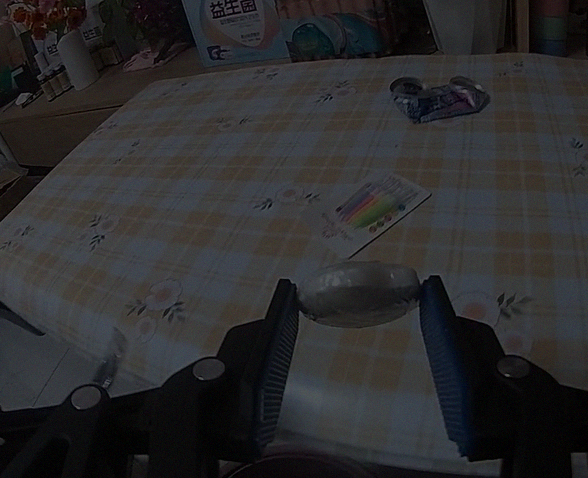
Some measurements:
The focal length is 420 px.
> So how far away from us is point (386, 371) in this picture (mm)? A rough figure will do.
268 mm
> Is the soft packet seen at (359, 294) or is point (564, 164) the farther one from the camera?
point (564, 164)
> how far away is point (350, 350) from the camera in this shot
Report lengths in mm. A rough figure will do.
288 mm
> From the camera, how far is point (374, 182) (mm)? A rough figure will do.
410 mm
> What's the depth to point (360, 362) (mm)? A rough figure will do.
278 mm
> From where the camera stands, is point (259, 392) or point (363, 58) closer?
point (259, 392)
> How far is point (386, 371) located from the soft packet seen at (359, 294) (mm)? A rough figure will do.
173 mm
